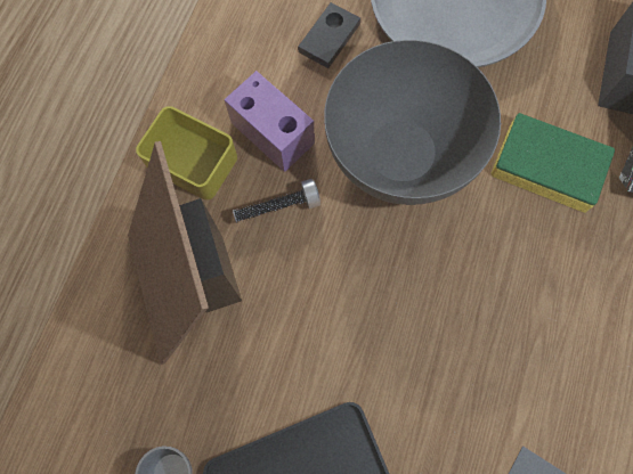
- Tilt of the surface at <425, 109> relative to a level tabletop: 41°
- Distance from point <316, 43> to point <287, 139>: 14.9 cm
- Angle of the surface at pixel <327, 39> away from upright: 90°
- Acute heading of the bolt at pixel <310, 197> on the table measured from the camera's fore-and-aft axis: 75°
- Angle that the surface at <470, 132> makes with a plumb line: 35°
